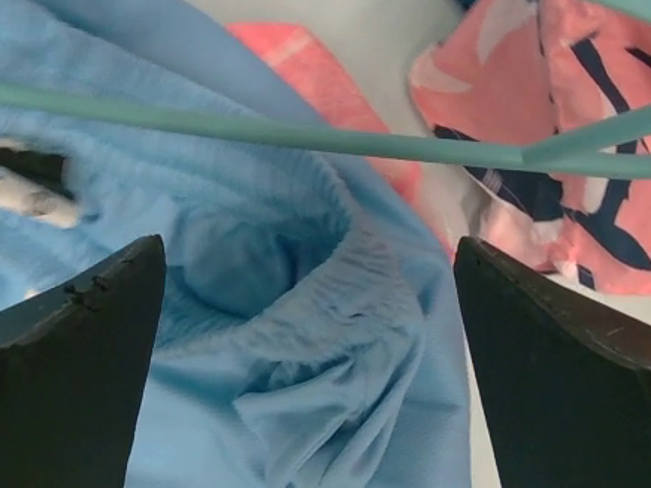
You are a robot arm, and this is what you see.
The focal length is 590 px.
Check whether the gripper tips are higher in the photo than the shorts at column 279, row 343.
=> Yes
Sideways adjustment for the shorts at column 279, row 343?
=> Left 0.9 cm
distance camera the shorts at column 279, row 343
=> 17.9 cm
